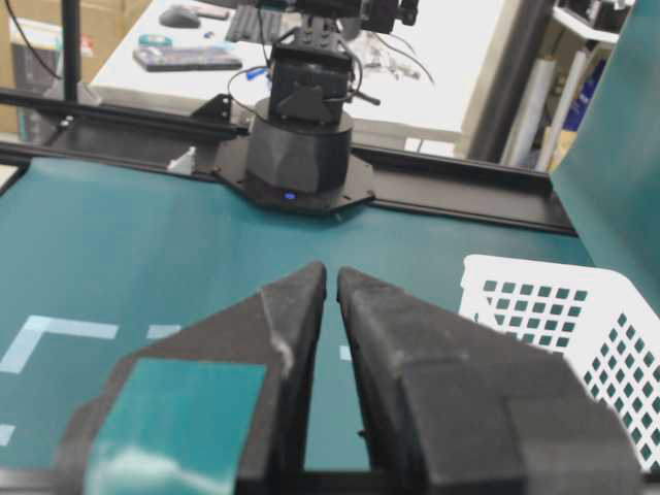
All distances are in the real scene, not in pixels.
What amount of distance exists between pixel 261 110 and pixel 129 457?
0.738 m

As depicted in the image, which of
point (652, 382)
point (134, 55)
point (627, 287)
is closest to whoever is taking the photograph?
point (652, 382)

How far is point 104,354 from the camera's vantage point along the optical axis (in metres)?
0.542

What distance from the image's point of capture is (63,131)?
0.893m

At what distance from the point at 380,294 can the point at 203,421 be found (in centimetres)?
5.9

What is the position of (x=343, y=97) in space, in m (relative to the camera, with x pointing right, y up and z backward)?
(0.021, 0.183, -0.770)

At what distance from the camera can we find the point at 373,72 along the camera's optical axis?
5.030 ft

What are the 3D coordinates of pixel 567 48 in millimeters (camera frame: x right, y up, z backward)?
(1020, 877, -2823)

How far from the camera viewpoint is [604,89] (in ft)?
2.798

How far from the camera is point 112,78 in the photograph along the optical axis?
1249mm

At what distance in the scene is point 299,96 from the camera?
763 mm

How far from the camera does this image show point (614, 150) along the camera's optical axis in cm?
80.1

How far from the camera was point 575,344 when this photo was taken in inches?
22.23

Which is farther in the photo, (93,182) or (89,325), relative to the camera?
(93,182)

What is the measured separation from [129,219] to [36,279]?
0.140 meters

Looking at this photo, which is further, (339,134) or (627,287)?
(339,134)

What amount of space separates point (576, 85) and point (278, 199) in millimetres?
2098

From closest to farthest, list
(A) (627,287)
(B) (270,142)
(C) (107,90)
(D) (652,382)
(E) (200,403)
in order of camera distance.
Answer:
1. (E) (200,403)
2. (D) (652,382)
3. (A) (627,287)
4. (B) (270,142)
5. (C) (107,90)

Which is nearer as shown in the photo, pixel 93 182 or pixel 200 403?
pixel 200 403

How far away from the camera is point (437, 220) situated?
0.844 meters

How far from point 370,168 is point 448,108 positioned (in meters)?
0.589

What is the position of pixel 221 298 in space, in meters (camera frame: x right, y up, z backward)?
(-0.099, -0.039, -0.630)

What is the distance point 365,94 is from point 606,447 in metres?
1.363
